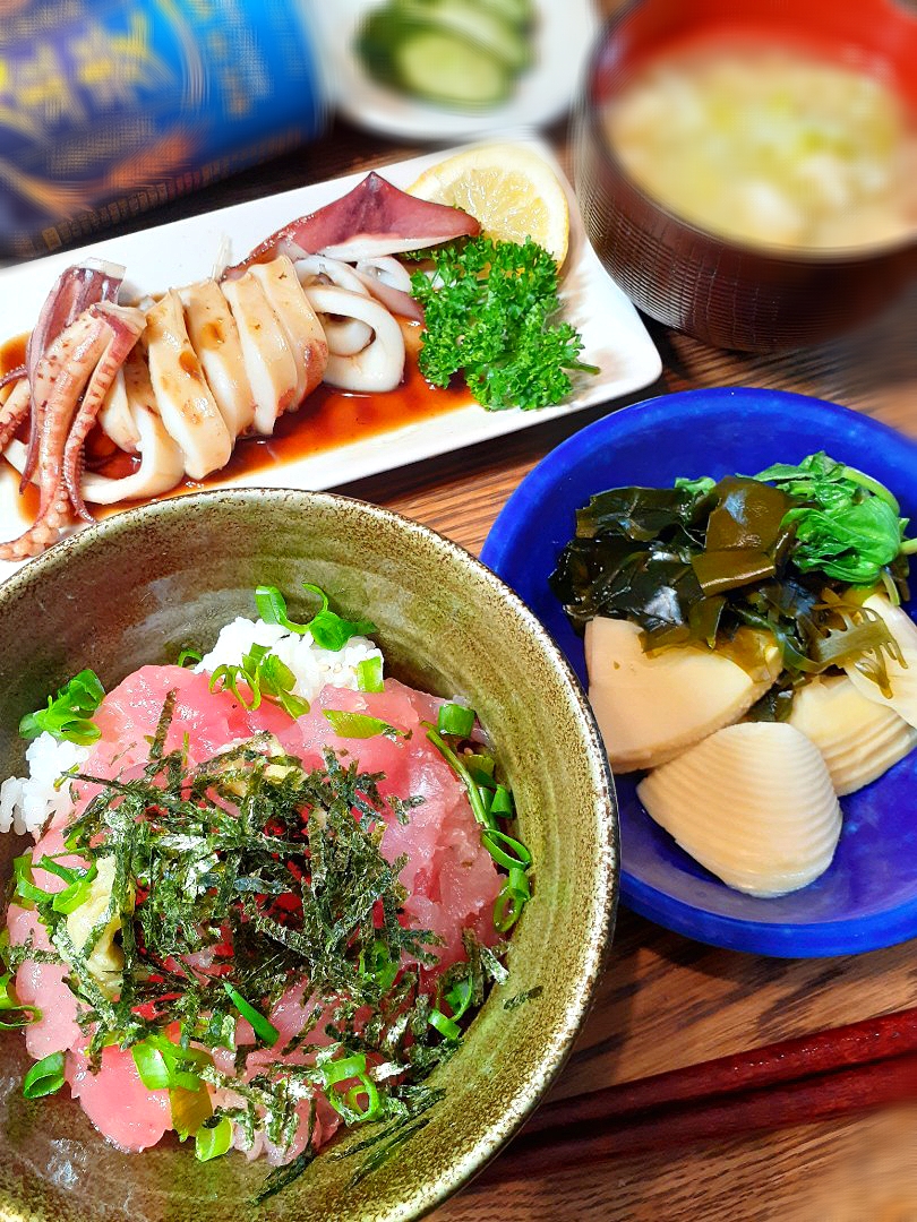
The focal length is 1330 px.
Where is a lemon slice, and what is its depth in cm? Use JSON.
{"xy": [503, 195], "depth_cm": 41.8}
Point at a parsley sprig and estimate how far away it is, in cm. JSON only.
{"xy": [497, 323], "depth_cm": 38.5}
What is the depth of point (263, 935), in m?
0.24
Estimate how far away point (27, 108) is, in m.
0.28
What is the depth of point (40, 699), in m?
0.26
